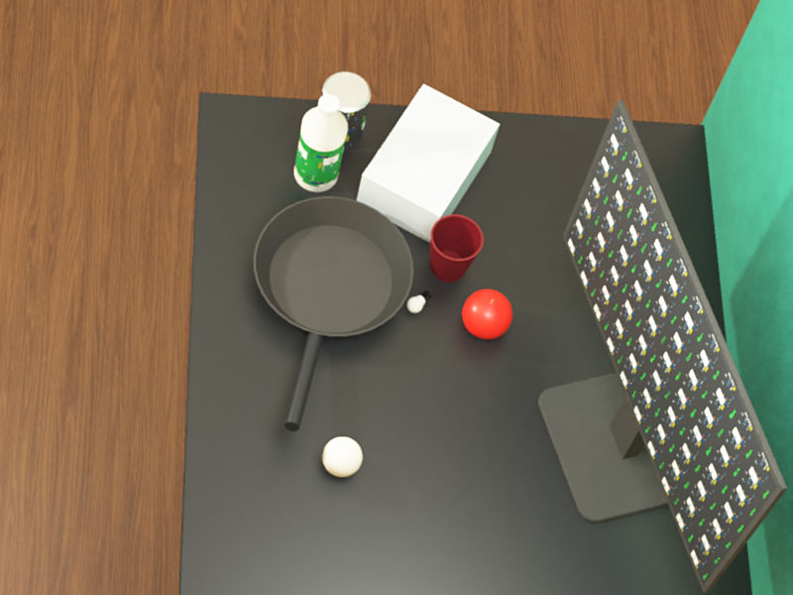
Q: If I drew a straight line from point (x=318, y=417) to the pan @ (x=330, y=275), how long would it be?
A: about 0.24 m
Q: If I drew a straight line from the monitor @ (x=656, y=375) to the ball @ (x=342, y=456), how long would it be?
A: about 0.46 m
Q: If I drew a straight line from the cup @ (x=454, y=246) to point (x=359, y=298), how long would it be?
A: about 0.17 m
